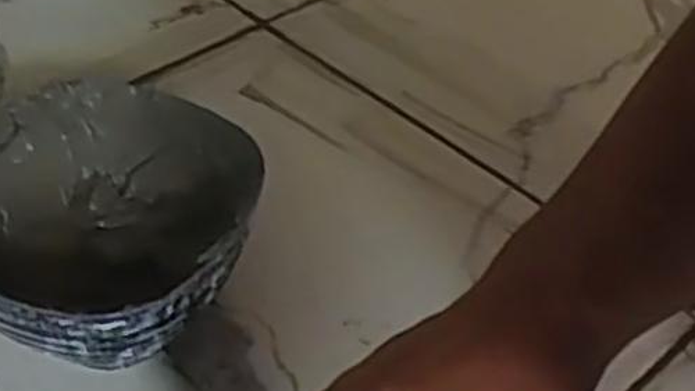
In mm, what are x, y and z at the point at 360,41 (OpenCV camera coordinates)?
(11, -124, 799)

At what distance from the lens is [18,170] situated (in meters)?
0.570

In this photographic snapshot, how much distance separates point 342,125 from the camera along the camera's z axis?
0.705 meters

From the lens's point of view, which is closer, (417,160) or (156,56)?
(417,160)

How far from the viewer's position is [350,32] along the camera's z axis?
0.808 meters

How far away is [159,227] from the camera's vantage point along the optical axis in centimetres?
57.2

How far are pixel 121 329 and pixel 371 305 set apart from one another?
28.5 cm

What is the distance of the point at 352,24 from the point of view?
0.822m

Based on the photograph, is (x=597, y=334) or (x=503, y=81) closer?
(x=597, y=334)

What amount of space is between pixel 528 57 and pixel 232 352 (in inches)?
14.26

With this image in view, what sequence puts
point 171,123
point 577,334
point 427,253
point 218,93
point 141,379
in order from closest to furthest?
point 577,334 < point 141,379 < point 171,123 < point 427,253 < point 218,93

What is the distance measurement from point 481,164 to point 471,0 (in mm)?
220

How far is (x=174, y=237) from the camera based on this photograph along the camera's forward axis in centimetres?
56.4

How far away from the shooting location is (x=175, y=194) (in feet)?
1.971

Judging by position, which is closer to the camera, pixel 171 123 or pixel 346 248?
pixel 171 123

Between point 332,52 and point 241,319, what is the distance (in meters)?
0.294

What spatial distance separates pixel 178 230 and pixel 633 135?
295mm

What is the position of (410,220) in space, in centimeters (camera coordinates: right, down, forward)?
(4.3, 1.7, 67.7)

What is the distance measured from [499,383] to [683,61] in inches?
5.24

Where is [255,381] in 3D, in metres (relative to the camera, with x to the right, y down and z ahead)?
(-0.050, 0.100, 0.538)

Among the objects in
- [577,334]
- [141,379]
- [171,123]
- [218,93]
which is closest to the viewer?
[577,334]

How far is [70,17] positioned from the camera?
0.813 metres

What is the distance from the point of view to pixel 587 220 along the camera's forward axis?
0.345m
